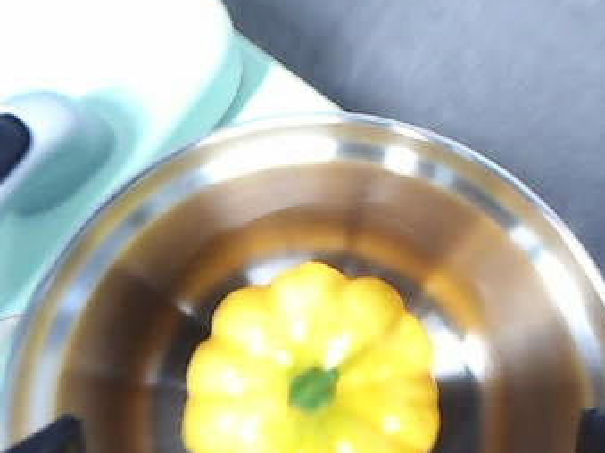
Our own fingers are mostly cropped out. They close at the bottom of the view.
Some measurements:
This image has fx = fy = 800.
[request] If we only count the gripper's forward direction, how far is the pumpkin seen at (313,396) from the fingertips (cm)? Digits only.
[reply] 9.0
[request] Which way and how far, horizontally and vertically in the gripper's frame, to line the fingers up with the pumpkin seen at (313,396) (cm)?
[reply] 0.5 to the left and 4.8 down
